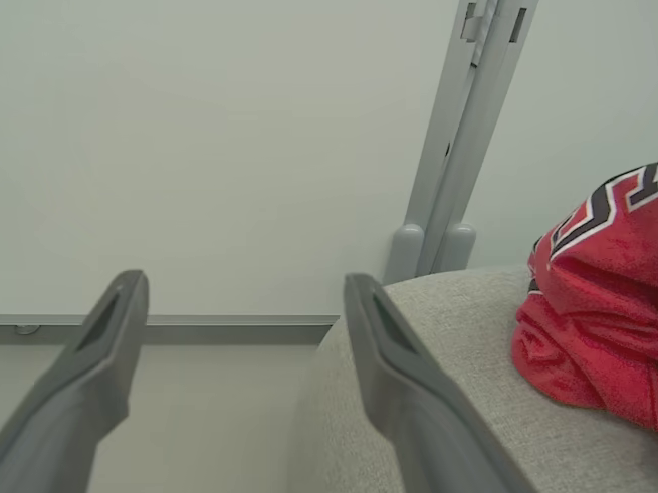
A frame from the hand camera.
nearest to cam (the spot at (615, 383)|the spot at (128, 290)) - The spot at (128, 290).
seat position in the image - (576, 475)
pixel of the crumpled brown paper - Not in the image.
